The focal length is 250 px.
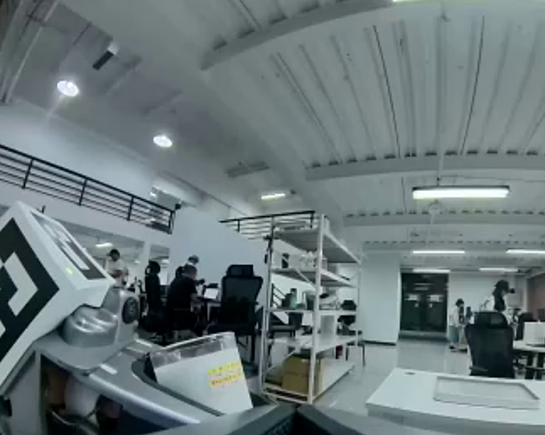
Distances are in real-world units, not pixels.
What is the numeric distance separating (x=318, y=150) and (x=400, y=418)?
8.605 ft

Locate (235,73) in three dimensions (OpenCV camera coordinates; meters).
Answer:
(-0.284, -1.076, 1.887)

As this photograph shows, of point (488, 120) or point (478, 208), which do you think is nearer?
point (488, 120)

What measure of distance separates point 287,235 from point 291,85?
1.291 meters

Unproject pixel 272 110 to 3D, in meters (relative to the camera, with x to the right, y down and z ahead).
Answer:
(-0.011, -0.942, 2.276)

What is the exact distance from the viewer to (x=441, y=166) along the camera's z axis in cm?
224.7

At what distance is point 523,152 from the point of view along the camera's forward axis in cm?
190.6

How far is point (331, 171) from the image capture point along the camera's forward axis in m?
2.911

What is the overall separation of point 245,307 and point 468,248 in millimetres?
4777

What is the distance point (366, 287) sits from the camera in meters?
5.171

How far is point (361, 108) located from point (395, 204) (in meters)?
2.104

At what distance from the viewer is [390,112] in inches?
80.56

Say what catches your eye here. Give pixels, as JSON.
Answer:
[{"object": "dish", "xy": [488, 392]}]

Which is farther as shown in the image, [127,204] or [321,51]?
[127,204]

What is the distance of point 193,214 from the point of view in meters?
7.437

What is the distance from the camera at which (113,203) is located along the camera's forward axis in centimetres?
622.8

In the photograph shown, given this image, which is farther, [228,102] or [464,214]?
[464,214]

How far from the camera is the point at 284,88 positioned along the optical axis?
6.629ft
